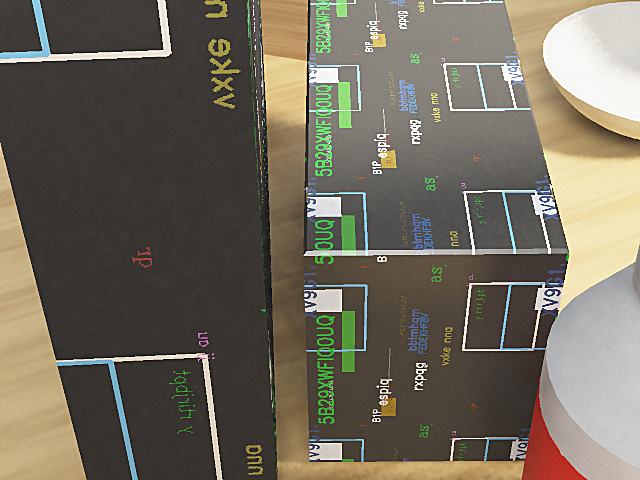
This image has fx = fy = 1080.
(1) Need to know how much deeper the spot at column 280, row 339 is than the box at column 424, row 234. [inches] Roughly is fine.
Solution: 3 inches
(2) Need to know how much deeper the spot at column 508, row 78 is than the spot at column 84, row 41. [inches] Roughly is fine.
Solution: 4 inches
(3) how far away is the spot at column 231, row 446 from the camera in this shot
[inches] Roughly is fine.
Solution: 10 inches
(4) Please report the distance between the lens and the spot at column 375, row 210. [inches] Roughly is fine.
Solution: 10 inches
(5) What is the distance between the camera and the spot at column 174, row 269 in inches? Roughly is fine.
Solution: 9 inches
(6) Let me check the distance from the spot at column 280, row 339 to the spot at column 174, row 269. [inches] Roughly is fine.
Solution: 4 inches
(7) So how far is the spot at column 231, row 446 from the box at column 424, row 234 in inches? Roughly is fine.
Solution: 3 inches
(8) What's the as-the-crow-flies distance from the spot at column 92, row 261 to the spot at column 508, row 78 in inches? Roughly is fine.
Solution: 5 inches
